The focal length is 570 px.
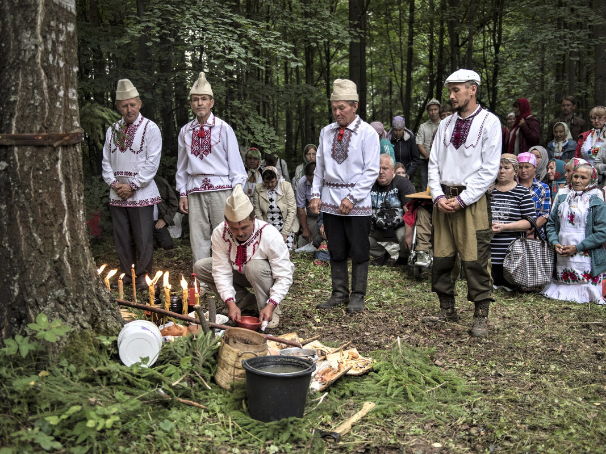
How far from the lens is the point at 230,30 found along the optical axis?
8.14m

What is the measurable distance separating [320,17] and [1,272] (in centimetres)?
856

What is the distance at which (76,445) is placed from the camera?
2772mm

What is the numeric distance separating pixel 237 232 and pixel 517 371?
247 centimetres

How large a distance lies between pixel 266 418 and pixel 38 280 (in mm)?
1530

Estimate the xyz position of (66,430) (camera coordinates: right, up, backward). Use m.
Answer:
(-1.15, -0.99, -2.80)

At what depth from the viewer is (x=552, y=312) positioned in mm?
6129

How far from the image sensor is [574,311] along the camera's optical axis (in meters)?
6.15

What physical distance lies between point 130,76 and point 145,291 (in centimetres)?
346

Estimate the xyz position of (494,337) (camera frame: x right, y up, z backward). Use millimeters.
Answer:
(1743, -1006, -5150)

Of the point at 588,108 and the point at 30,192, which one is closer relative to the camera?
the point at 30,192

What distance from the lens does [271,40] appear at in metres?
8.28

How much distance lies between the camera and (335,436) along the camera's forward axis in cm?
321

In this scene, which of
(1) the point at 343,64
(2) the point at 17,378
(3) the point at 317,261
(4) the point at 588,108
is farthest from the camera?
(1) the point at 343,64

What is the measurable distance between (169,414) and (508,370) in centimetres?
260

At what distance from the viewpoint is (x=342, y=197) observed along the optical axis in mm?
5810

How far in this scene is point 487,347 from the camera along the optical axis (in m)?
4.86

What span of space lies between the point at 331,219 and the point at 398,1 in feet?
40.1

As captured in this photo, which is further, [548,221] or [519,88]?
[519,88]

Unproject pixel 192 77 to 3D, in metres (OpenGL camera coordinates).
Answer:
(-1.76, 2.39, -9.13)

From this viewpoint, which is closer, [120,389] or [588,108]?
[120,389]

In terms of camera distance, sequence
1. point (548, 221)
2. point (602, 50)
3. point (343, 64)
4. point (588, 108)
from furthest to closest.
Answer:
point (343, 64), point (588, 108), point (602, 50), point (548, 221)

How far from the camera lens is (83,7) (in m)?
9.00
